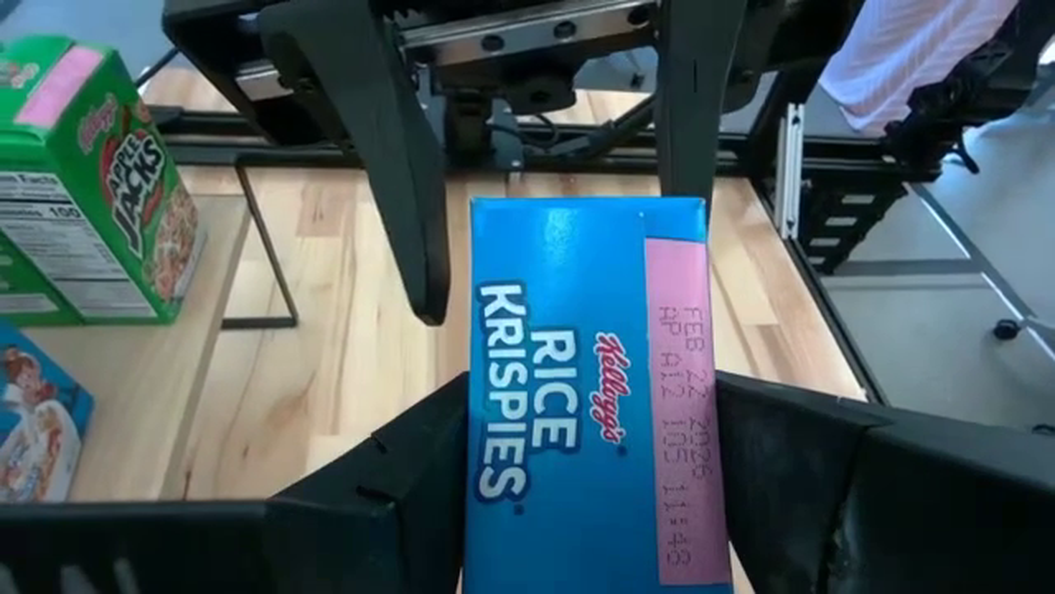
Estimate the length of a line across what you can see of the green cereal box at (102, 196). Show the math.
Actual size ≈ 13.7 cm
Edge pixels: (102, 47), (102, 322)
Size in pixels = 322 − 47 = 275 px
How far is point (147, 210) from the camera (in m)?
0.27
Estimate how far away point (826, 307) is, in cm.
57.5
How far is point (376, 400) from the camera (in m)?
0.44
